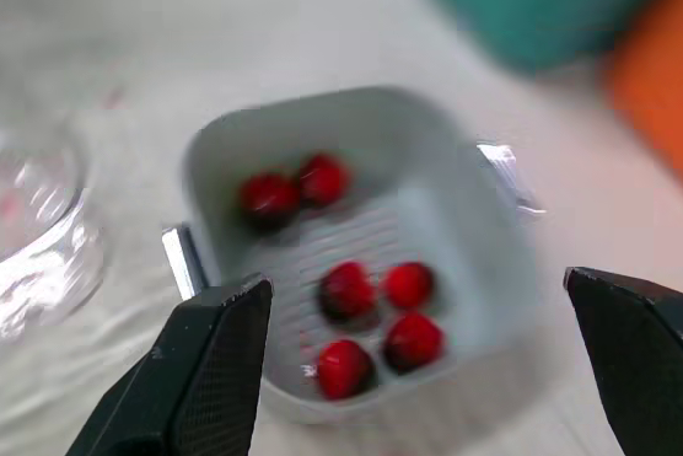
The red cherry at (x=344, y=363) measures 1.0 inches across.
